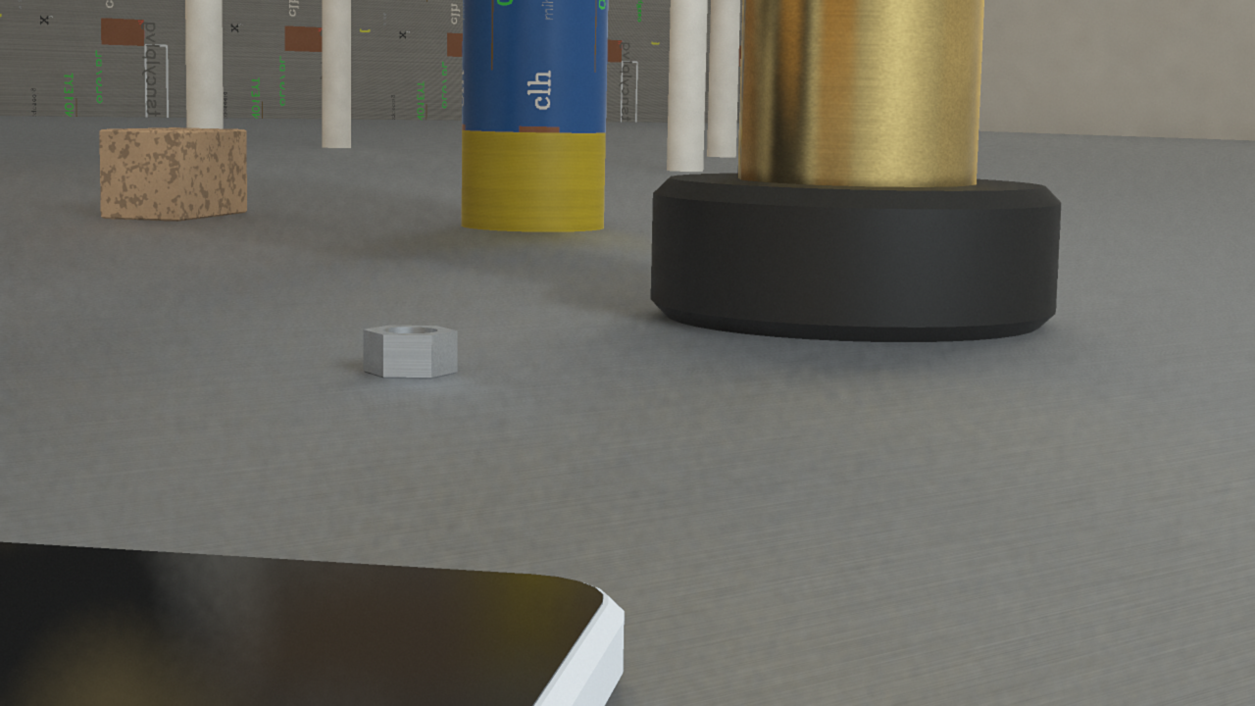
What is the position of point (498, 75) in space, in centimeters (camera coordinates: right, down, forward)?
(-5.2, -11.1, 76.6)

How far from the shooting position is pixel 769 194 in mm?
440

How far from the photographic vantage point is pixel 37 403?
332mm

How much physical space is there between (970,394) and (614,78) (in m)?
3.894

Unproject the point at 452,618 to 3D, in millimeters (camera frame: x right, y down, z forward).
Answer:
(-16, 24, 171)

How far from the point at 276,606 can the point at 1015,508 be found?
0.402 feet

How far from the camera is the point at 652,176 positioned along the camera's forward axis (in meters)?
1.348

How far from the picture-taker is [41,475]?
0.271 metres

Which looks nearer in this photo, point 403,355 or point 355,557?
point 355,557

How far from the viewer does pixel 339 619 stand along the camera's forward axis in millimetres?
170

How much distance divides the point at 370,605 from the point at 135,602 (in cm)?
2.1

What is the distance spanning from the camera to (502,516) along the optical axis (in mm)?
250

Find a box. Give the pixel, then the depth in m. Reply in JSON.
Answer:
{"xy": [173, 173], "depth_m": 0.788}

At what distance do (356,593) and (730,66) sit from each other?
1660 mm

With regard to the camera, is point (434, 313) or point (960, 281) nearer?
point (960, 281)

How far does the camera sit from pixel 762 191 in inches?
17.40

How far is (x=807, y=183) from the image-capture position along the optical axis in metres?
0.456

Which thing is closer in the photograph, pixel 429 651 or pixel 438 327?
pixel 429 651
